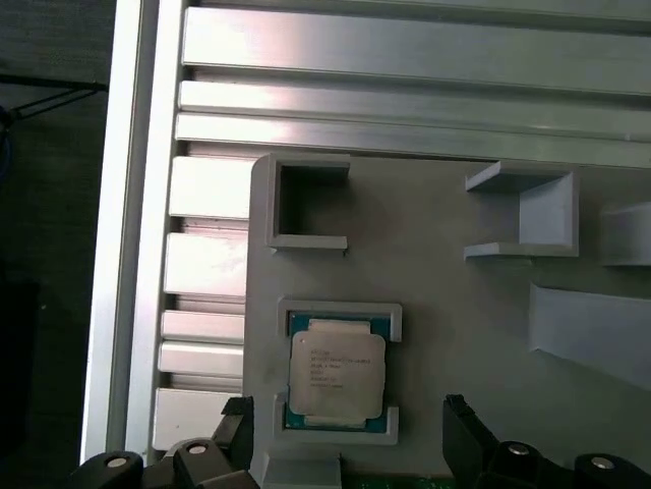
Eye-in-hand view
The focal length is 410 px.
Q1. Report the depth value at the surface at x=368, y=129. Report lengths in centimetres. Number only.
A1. 20.9

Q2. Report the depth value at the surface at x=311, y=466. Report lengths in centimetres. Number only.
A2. 18.9

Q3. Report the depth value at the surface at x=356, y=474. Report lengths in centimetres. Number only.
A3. 19.6

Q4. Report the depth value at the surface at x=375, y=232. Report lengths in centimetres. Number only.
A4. 20.0

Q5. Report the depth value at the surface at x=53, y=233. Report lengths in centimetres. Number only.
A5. 105.4

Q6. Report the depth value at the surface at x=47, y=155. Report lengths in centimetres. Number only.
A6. 106.6

